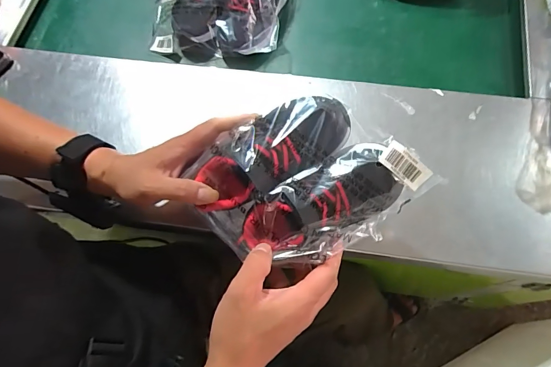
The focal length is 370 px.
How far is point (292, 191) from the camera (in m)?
0.335
